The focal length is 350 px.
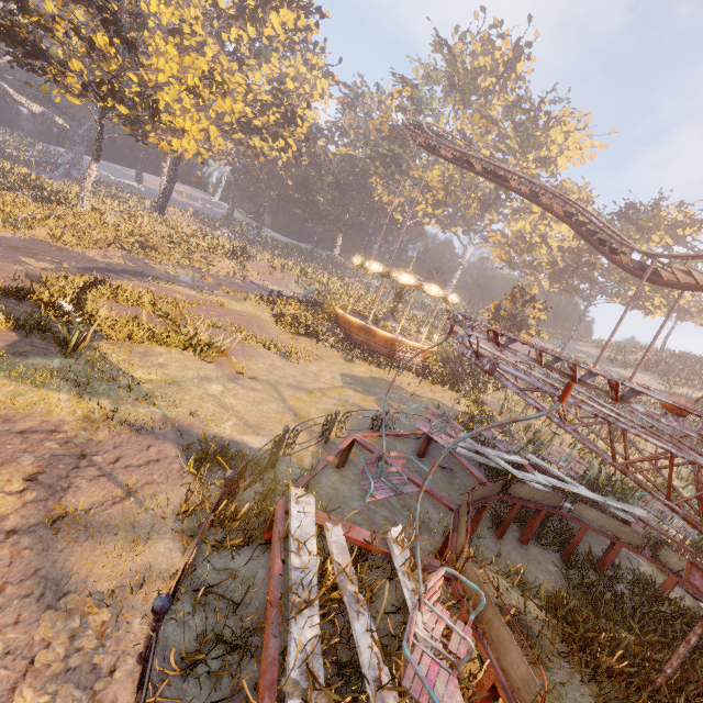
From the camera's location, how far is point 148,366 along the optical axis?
9.00 meters

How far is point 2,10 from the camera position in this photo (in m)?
19.3

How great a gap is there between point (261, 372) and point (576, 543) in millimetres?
9680

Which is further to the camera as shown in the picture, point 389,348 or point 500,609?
point 389,348

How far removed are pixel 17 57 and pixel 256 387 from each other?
2496 centimetres

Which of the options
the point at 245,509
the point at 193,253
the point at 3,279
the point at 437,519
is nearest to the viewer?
the point at 245,509

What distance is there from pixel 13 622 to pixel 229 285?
26683 mm

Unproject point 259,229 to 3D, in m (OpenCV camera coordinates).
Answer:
(-18.87, -25.20, 72.31)

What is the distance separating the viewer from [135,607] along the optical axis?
12.1 ft

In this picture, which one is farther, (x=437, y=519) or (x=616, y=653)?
(x=437, y=519)

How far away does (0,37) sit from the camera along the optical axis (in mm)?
16797

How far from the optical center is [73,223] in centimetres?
2156

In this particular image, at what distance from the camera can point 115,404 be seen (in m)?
6.98

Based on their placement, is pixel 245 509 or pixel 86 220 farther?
pixel 86 220

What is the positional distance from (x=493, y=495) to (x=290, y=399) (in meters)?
6.10

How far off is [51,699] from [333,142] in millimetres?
78606

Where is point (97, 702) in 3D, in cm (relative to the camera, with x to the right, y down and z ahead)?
(-212, 293, 294)

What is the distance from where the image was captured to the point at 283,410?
9875mm

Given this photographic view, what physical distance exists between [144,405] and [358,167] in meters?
73.9

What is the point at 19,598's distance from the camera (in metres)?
3.40

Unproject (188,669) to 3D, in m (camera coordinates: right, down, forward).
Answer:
(-1.57, 3.06, 3.38)

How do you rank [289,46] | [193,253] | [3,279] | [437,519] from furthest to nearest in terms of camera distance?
[289,46] → [193,253] → [3,279] → [437,519]

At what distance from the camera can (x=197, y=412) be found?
7.73 m
